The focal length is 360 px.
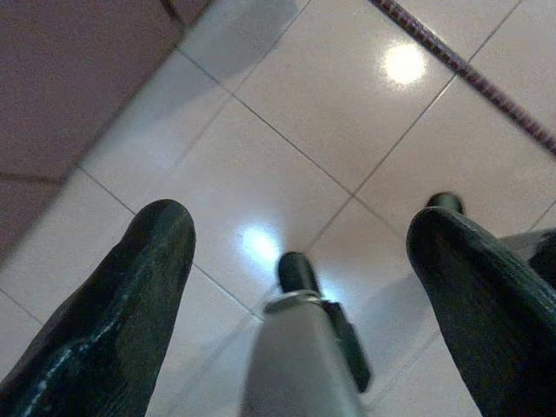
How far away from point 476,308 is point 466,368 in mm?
16

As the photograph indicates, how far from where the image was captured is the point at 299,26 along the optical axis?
640mm

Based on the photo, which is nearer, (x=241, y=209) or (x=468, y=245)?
(x=468, y=245)

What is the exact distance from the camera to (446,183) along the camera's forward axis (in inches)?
25.62

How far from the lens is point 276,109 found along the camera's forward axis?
0.66m

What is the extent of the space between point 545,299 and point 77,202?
0.77 meters

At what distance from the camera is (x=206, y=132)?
0.67 metres

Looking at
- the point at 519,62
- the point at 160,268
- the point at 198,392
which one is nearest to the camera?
the point at 160,268

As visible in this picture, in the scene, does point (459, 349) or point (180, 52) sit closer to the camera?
point (459, 349)

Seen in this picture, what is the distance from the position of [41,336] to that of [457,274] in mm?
83

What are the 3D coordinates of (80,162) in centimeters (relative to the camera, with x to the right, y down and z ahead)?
(-39.1, -9.1, 68.0)

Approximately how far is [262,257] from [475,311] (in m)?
0.61

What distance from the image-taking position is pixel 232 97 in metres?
0.66

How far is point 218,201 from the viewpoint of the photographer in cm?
67.6

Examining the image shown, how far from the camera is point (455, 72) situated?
24.89 inches

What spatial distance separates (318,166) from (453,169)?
0.25 m

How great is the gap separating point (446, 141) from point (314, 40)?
1.012 feet

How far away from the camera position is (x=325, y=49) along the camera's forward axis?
25.22 inches

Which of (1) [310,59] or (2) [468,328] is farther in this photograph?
(1) [310,59]

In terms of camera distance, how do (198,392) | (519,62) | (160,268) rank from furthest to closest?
(198,392)
(519,62)
(160,268)

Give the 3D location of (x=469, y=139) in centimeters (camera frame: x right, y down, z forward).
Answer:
(35.4, -12.9, 64.0)

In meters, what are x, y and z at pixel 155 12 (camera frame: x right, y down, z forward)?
(-0.196, -0.312, 0.547)

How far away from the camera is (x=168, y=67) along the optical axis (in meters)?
0.66
